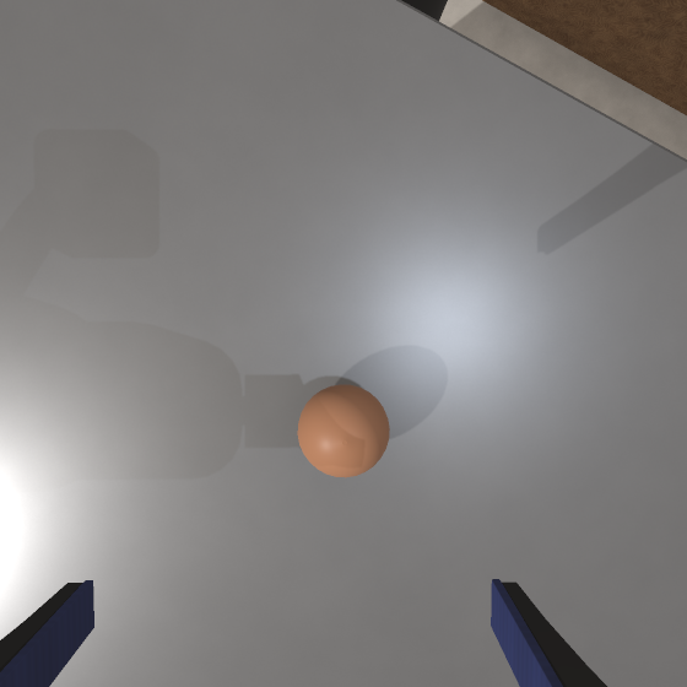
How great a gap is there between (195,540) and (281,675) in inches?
3.14

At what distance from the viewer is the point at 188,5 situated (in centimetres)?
25.8

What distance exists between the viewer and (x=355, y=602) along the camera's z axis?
28.7 cm

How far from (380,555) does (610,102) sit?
0.826 metres

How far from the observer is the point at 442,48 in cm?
26.2

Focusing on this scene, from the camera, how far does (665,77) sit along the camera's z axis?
81.0 centimetres

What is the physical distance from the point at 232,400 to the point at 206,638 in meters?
0.118

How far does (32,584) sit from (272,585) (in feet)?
0.374

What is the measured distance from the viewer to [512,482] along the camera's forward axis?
0.927ft

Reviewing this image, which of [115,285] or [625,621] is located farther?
[625,621]

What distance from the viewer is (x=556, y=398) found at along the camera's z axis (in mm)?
279

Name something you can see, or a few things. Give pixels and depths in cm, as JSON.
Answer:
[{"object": "ball", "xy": [344, 431], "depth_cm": 23.8}]

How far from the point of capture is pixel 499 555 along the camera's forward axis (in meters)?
0.286

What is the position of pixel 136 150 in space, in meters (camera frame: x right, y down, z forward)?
(-0.092, -0.086, 0.263)

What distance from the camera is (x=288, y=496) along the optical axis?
0.281 m

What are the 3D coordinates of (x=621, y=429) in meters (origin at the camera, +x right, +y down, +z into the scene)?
(0.131, 0.041, 0.281)

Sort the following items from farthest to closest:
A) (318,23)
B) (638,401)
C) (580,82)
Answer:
(580,82)
(638,401)
(318,23)

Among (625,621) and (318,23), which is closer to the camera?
(318,23)
